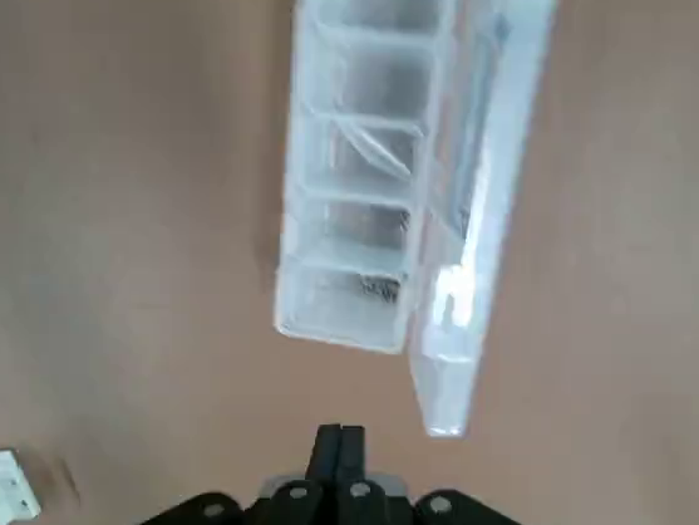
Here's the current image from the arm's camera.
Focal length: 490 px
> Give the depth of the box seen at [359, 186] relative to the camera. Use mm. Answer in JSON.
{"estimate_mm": 370}
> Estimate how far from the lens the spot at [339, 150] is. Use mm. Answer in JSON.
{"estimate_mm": 377}
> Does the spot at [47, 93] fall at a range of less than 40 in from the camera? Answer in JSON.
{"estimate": true}
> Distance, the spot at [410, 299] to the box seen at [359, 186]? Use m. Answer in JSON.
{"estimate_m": 0.094}
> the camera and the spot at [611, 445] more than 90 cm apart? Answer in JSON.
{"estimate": false}
